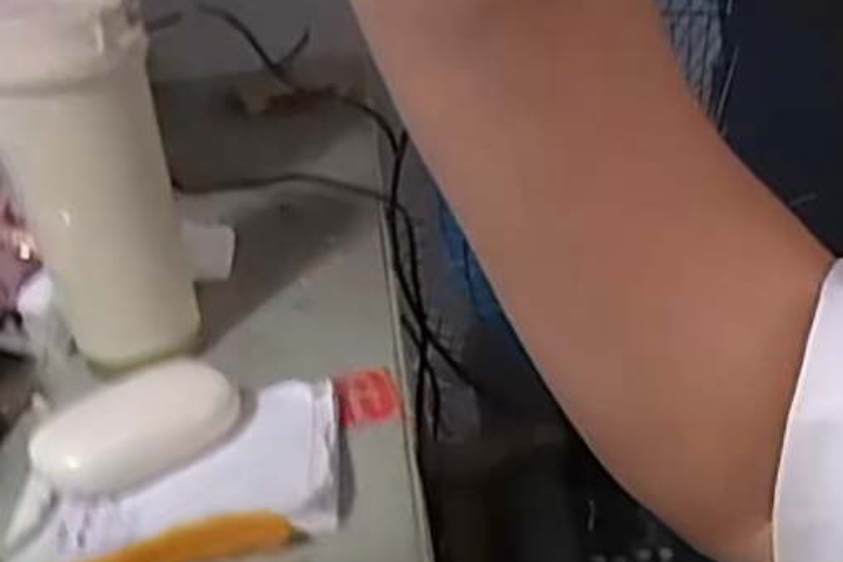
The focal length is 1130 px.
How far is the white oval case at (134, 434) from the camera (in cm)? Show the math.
Endpoints: (36, 471), (236, 383)
Real size ≈ 10.2 cm
Size in pixels = √((236 − 36)² + (471 − 383)²) = 219 px
Depth = focal length × real size / size in pixels = 1130 × 10.2 / 219 = 52.6 cm
